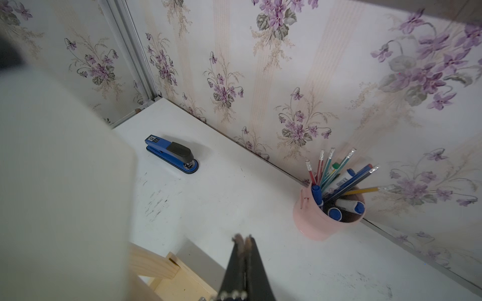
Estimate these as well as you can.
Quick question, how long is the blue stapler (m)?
0.151 m

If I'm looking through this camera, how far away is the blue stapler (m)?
0.407 m

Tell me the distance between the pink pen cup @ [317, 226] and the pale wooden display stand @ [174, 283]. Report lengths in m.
0.274 m

